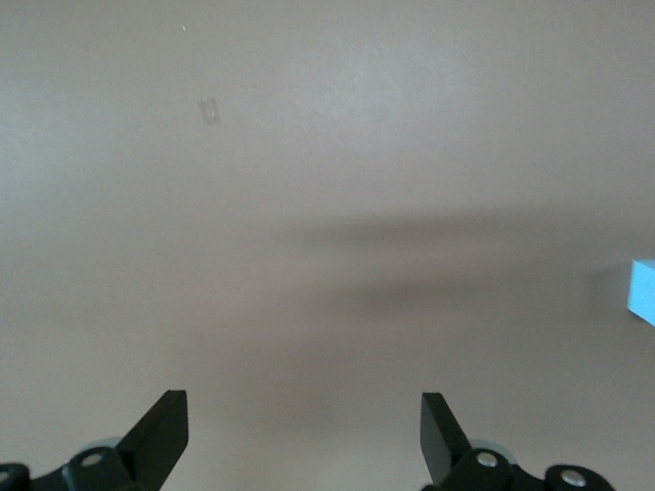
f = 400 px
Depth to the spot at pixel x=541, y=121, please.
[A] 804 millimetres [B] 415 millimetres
B
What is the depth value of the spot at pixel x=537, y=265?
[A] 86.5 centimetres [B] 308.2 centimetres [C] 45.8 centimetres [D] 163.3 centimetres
C
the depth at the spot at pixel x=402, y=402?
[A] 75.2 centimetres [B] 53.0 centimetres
B
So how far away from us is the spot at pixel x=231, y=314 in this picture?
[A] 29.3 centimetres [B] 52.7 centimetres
B
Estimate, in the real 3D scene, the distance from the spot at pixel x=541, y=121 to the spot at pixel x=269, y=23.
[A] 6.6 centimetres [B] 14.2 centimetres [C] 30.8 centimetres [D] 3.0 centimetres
C
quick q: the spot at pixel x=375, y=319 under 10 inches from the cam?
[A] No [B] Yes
A
